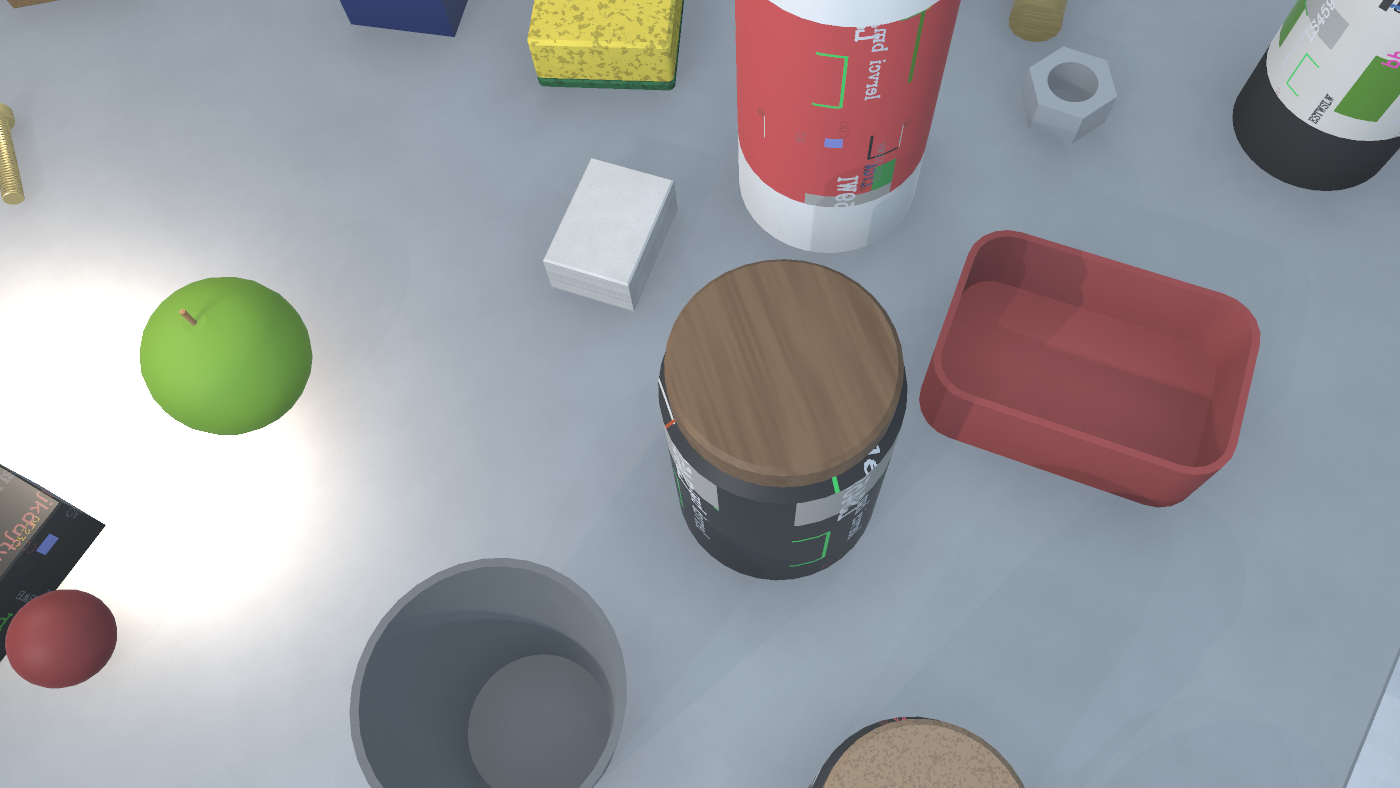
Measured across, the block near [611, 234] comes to 0.05 m.
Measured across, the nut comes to 0.04 m.
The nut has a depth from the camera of 0.55 m.
